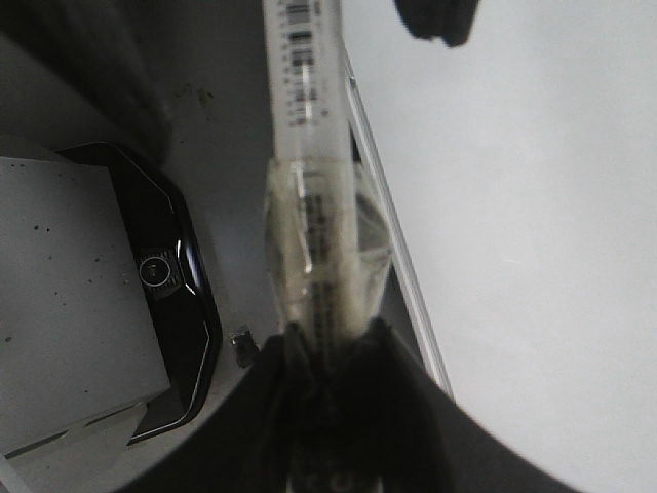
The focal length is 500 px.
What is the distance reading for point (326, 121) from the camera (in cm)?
9.9

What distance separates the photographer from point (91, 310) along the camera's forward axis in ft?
2.179

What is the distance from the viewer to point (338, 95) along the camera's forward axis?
100mm

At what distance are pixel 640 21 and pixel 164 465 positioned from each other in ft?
0.975

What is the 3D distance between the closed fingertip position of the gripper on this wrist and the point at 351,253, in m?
0.030

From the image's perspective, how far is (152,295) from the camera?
33.33 inches

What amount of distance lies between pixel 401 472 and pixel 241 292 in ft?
3.257

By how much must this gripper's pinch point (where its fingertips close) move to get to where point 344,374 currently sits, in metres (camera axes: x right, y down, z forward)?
(0.001, -0.006, -0.022)

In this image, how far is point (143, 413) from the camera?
2.872 ft

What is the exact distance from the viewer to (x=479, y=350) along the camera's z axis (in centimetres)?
35.8

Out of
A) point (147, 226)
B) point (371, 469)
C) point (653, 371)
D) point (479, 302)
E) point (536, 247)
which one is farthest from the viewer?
point (147, 226)

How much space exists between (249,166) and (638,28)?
862 millimetres

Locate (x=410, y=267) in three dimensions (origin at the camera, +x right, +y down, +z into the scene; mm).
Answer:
(66, 25, 392)

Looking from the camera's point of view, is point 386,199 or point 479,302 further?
point 386,199

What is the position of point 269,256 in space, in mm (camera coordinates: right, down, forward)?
(-12, 5, 111)

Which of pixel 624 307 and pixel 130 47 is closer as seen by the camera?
pixel 130 47

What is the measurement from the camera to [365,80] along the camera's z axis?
0.393 m

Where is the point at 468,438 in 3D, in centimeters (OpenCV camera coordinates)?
(2.0, 2.9, 7.3)

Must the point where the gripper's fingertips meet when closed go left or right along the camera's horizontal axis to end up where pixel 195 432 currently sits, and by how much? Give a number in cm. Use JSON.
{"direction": "left", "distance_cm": 2.3}

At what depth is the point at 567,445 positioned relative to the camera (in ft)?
1.057

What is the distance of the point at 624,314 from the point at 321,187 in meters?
0.254

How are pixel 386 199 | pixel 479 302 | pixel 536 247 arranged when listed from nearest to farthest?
pixel 536 247 → pixel 479 302 → pixel 386 199

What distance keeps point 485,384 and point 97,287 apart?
21.18 inches

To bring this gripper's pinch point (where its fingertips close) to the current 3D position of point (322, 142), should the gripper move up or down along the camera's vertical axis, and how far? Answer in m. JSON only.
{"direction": "up", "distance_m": 0.050}

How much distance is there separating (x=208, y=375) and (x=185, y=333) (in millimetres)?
134

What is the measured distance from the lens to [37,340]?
0.559 metres

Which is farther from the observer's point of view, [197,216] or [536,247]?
[197,216]
